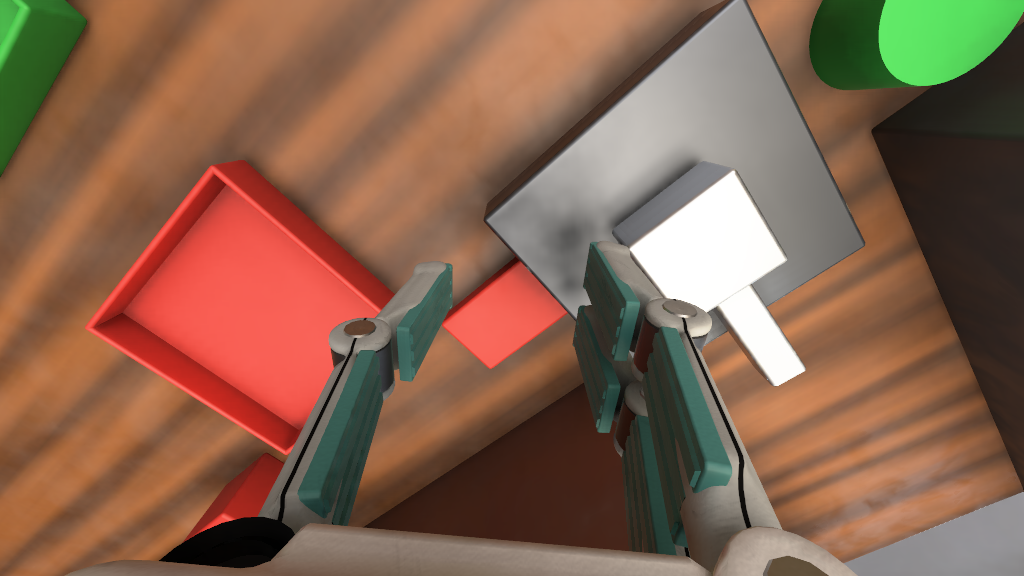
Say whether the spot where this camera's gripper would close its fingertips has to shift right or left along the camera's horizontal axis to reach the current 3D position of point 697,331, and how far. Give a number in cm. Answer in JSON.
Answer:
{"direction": "right", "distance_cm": 4.0}

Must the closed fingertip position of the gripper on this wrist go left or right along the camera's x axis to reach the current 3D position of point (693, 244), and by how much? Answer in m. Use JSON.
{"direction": "right", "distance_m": 0.064}

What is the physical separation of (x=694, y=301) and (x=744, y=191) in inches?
1.68

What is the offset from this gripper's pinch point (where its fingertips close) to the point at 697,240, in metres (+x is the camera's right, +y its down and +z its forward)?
(0.065, -0.025, 0.005)

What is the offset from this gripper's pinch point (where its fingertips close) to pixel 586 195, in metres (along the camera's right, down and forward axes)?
(0.030, -0.046, 0.024)

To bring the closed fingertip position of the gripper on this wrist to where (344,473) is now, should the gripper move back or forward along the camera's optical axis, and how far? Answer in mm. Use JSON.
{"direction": "back", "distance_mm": 62}

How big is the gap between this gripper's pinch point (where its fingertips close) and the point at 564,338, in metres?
0.096

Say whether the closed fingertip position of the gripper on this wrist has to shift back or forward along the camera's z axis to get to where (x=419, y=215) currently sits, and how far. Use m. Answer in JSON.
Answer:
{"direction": "forward", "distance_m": 0.058}

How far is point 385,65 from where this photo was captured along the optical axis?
160 mm

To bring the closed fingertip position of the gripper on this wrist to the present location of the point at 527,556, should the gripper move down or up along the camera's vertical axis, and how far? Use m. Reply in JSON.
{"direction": "down", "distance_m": 0.020}

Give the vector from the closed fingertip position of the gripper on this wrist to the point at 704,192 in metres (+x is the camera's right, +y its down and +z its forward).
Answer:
(0.064, -0.041, -0.002)

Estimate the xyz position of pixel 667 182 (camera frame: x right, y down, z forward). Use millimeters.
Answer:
(63, -43, 153)

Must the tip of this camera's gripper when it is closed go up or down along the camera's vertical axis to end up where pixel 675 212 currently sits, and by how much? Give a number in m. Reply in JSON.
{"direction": "up", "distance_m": 0.034}

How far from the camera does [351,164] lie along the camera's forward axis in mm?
177

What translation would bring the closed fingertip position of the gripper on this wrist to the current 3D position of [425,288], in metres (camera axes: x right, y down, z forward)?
(-0.028, -0.008, -0.010)

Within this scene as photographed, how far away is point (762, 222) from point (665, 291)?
40 mm

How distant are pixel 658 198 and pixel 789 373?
0.099m

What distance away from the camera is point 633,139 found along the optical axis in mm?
146

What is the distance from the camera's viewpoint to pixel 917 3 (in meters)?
0.125

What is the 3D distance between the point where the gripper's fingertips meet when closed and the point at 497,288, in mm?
63
